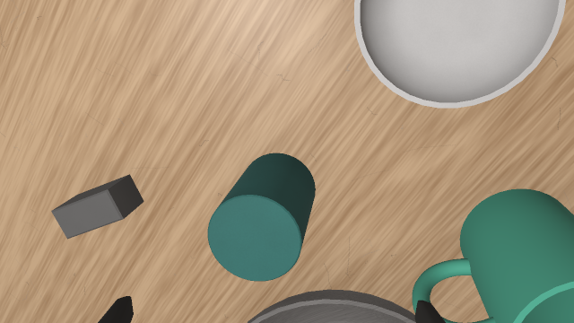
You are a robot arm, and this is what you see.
Measured from the camera, the farther of the cylinder at (264, 219) and the block at (98, 206) is the block.
Given the mug at (514, 258) and the bowl at (455, 46), the farther one from the lens is the bowl.
In this image, the depth of the spot at pixel (508, 95) is roughly 259 mm.
